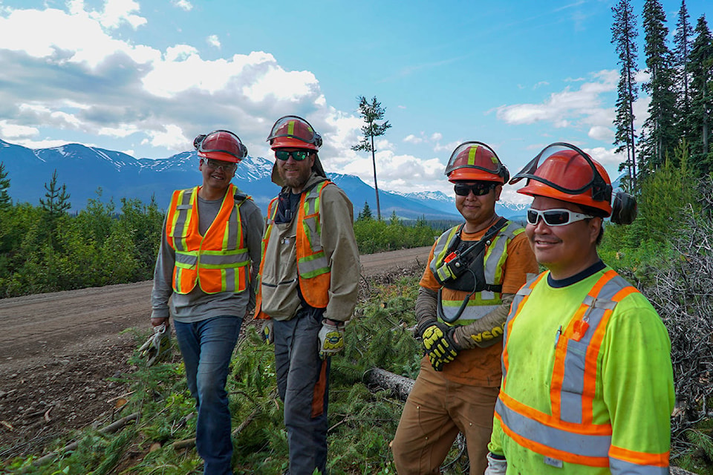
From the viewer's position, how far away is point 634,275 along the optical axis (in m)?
4.70

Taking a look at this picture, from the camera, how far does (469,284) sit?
253 cm

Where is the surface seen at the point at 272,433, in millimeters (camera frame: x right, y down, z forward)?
(-658, 1541, 3258)

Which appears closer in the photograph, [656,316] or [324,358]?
[656,316]

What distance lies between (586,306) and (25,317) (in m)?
9.04

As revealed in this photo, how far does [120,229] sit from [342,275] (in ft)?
38.1

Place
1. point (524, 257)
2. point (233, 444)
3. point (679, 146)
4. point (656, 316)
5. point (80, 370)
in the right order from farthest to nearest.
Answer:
point (679, 146) → point (80, 370) → point (233, 444) → point (524, 257) → point (656, 316)

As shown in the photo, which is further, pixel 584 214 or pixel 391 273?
pixel 391 273

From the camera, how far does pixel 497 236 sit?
251 centimetres

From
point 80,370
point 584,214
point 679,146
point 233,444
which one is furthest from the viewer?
point 679,146

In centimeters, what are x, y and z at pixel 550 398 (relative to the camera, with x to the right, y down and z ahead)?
(67, 56, 143)

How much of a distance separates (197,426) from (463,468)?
1948 mm

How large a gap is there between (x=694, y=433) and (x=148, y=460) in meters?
4.03

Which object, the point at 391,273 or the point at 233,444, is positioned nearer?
the point at 233,444

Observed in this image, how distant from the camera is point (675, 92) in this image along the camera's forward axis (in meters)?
34.7

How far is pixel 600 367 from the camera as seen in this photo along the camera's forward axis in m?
1.33

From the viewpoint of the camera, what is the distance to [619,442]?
1.24 metres

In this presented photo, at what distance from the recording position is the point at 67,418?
407 centimetres

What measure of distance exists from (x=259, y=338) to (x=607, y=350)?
4.13m

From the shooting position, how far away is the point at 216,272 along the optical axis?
327 cm

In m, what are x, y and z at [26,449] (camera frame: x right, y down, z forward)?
(-2.84, 1.83, 3.56)

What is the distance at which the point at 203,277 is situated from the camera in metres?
3.23

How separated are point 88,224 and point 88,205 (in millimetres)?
665
